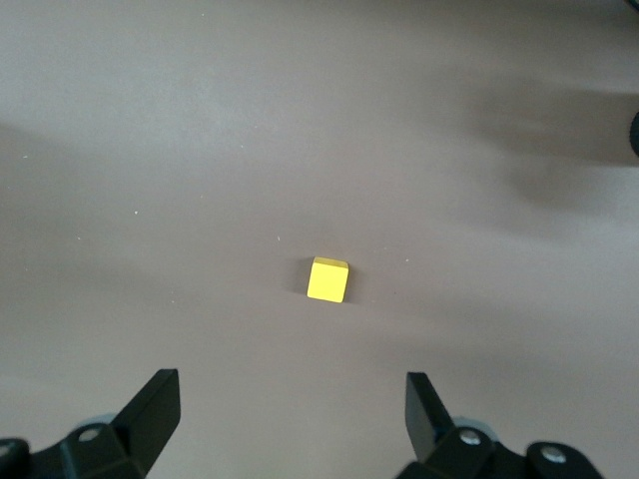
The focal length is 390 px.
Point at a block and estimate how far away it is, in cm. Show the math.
Position in the image: (328, 279)
Opposite edges: (310, 276), (347, 283)
Size in pixels = √((347 − 310)² + (283 − 276)²) = 38 px
Real size ≈ 5.2 cm
Distance from the camera = focal length × real size / size in pixels = 390 × 5.2 / 38 = 53.4 cm
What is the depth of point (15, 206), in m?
0.596
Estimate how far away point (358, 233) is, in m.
0.566
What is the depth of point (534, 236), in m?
0.548
